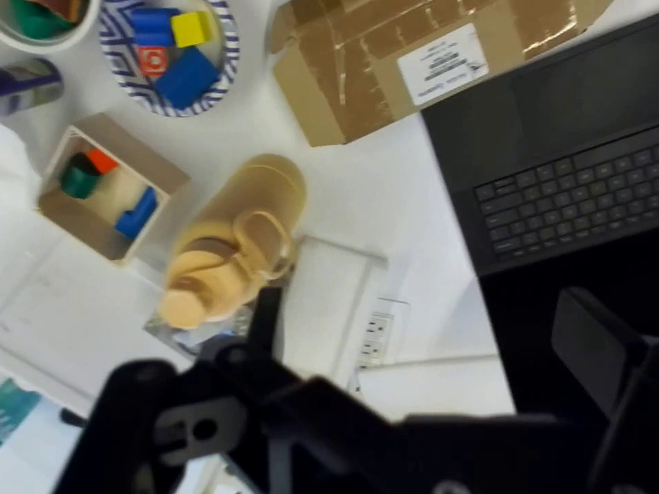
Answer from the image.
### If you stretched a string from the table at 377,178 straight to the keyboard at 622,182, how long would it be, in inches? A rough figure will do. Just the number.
10

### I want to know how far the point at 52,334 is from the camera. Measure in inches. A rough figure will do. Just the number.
29

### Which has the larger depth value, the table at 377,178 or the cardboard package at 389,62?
table

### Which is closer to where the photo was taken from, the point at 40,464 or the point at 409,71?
point at 409,71

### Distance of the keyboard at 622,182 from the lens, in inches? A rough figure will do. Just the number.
22

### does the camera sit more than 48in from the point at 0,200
No.

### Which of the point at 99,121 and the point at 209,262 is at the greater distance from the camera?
point at 99,121

